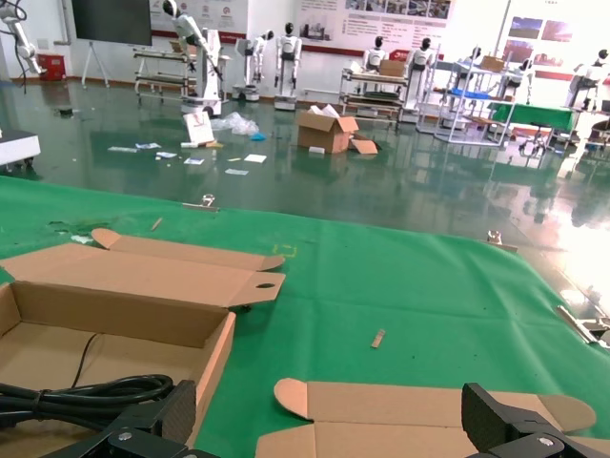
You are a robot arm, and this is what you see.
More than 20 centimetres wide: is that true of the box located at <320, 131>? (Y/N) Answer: Y
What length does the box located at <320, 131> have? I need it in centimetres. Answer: approximately 58.2 centimetres
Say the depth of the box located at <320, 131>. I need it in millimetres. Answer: approximately 4145 millimetres
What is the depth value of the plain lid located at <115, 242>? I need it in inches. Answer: approximately 22.8 inches
